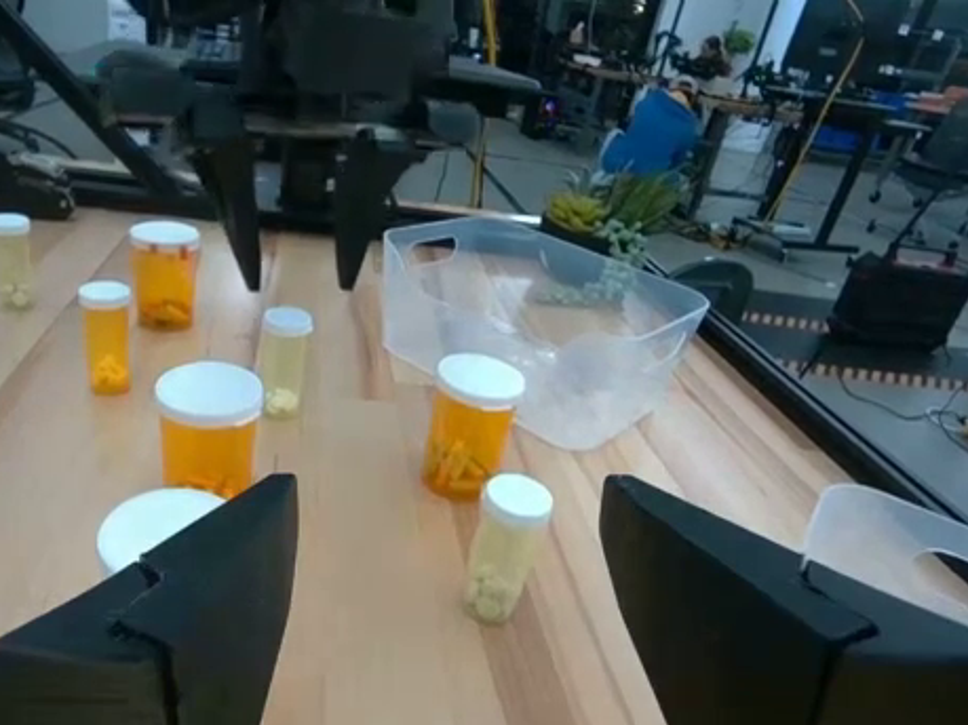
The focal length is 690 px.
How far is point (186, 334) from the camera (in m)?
0.49
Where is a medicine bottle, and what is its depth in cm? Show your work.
Position in the image: (479, 382)
Opposite edges: (463, 498), (484, 356)
Size in pixels = sqrt((484 - 463)**2 + (498 - 356)**2) = 144 px
Actual size ~ 7.6 cm
Depth = focal length * actual size / size in pixels = 690 * 7.6 / 144 = 36.4 cm
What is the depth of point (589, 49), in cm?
372.2
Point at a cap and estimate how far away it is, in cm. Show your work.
Position in the image: (209, 390)
Opposite edges: (157, 394), (262, 394)
Size in pixels = 262 - 157 = 105 px
Actual size ~ 4.5 cm
Depth = focal length * actual size / size in pixels = 690 * 4.5 / 105 = 29.6 cm
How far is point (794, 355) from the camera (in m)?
2.42
